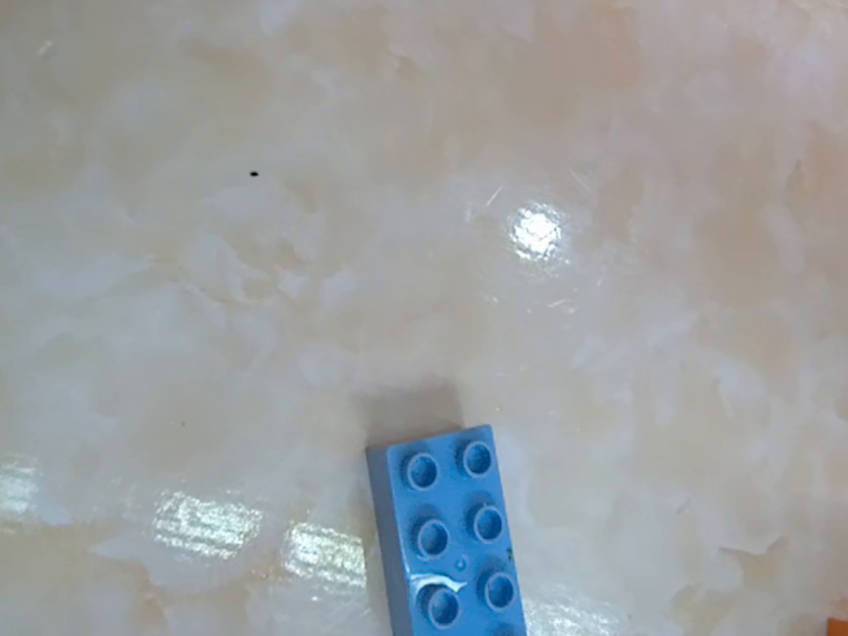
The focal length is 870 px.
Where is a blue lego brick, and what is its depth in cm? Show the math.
Pixel: (454, 596)
Edge pixels: (386, 582), (514, 561)
Span in pixels = √((514 − 386)² + (582 − 561)²) = 130 px
True span ≈ 3.5 cm
Depth = focal length × true span ÷ span in pixels = 870 × 3.5 ÷ 130 = 23.4 cm
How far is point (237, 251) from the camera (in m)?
0.25
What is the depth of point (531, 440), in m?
0.27
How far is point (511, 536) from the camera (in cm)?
25.8
